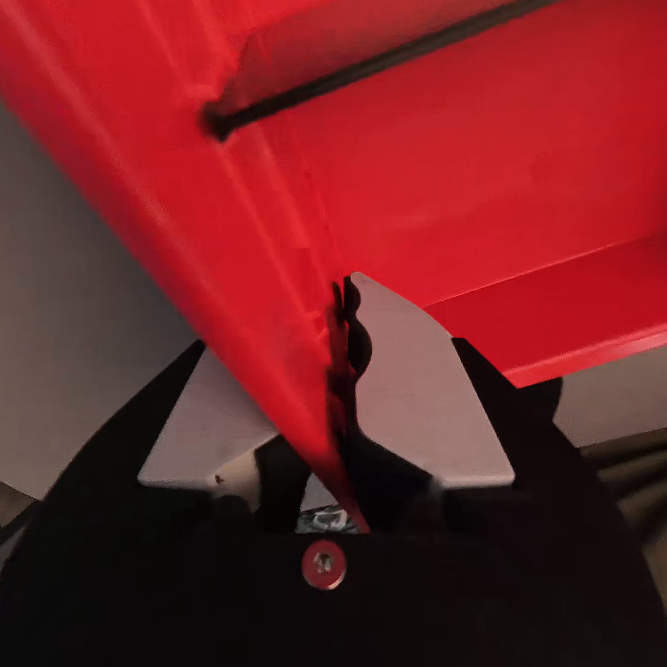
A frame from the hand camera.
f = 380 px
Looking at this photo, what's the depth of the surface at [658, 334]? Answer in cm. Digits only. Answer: 15.3
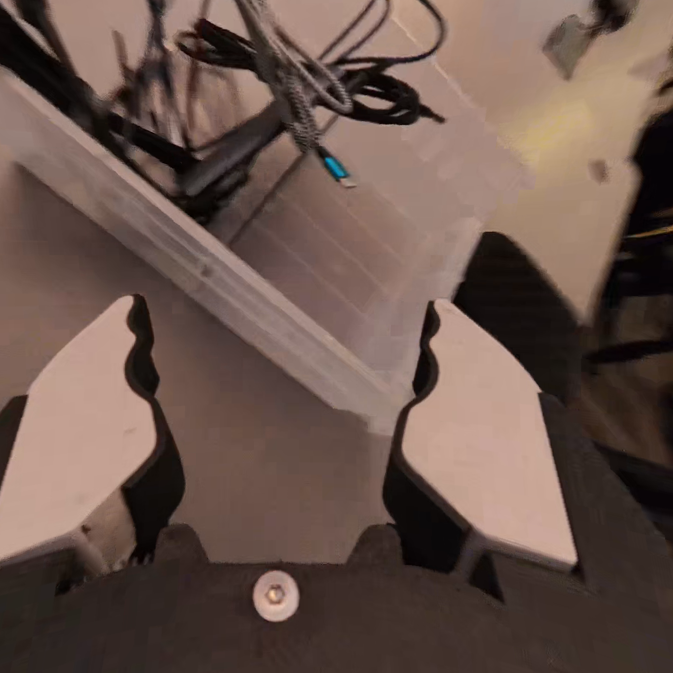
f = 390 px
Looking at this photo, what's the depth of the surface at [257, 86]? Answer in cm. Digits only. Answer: 30.8
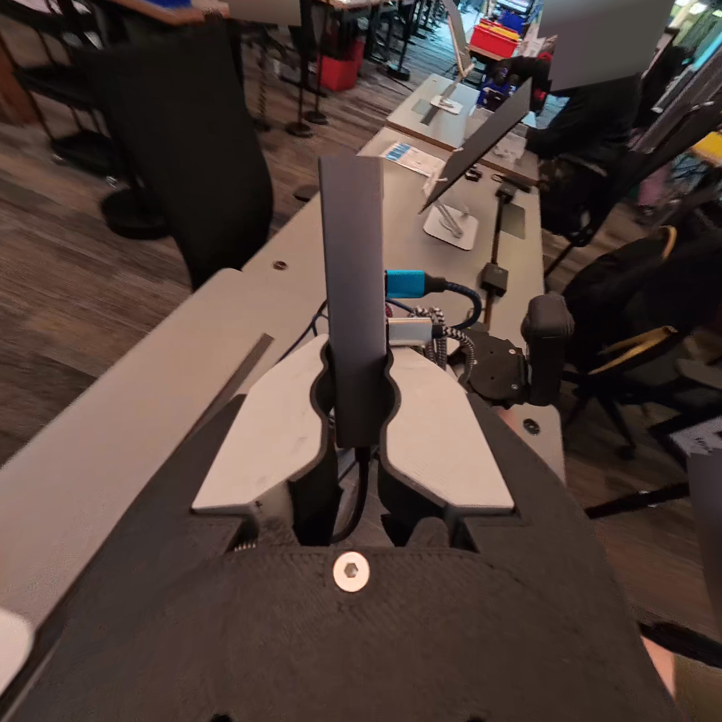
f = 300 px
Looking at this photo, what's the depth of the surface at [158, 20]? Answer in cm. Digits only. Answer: 146.8
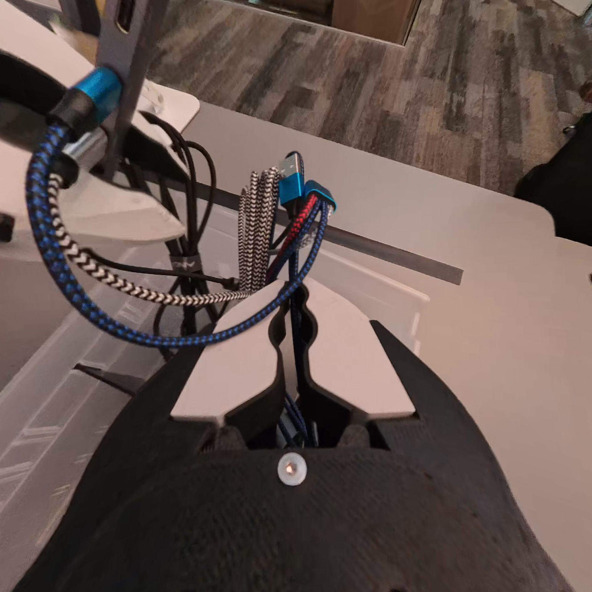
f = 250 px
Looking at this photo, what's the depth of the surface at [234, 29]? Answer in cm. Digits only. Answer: 183.5
